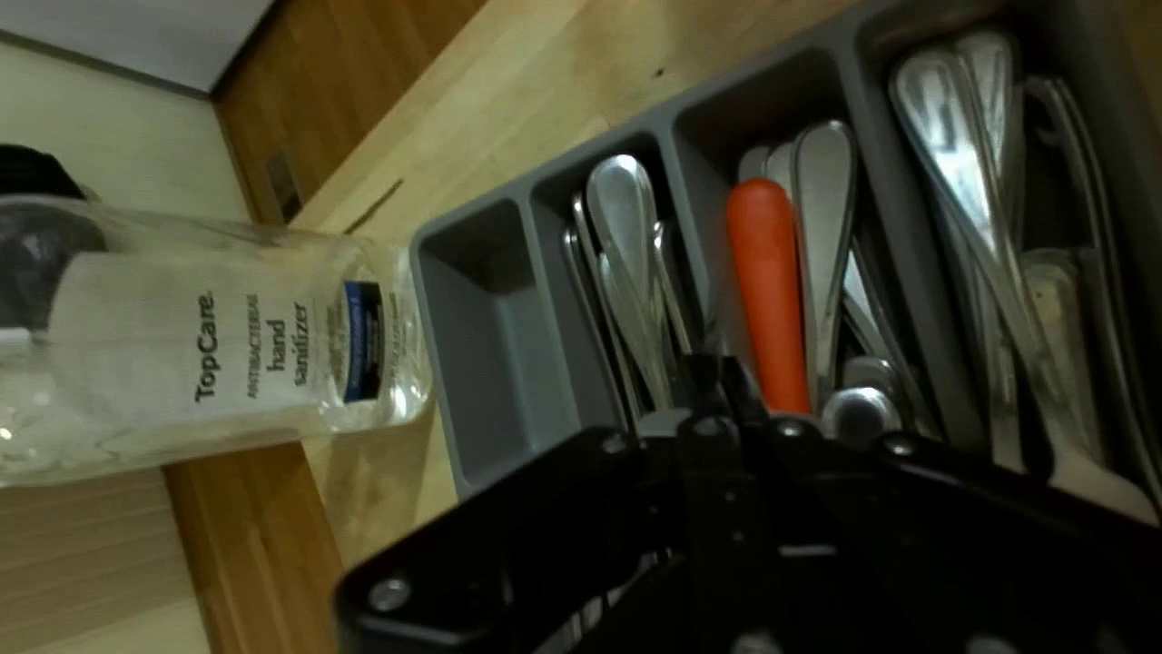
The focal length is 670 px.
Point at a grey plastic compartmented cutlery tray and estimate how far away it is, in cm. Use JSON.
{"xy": [522, 382], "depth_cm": 31.8}
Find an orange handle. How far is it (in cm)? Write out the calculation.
Position in the image: (760, 212)
Edges: (741, 299), (799, 294)
Apparent span = sqrt((799 - 741)^2 + (299 - 294)^2) = 58 px
Real span: about 2.0 cm
Depth = focal length * real span / apparent span = 670 * 2.0 / 58 = 23.1 cm
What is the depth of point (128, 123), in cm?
187.4
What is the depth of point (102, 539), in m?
2.105
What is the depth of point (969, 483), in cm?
10.9
